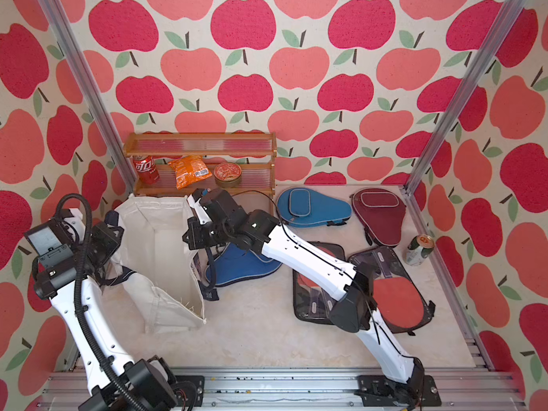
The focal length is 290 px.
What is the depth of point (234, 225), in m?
0.611
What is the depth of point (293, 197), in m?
1.146
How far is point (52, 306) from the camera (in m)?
0.457
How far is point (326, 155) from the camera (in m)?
1.153
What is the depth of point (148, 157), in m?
0.954
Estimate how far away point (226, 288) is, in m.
0.933
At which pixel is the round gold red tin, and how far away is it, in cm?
(226, 175), 100.3 cm
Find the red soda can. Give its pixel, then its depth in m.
(145, 166), 0.957 m
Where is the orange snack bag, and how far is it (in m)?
(189, 170), 1.006 m
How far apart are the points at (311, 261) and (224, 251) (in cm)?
50.1
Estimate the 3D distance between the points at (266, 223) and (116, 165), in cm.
82.1
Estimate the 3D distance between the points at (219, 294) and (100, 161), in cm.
62.2
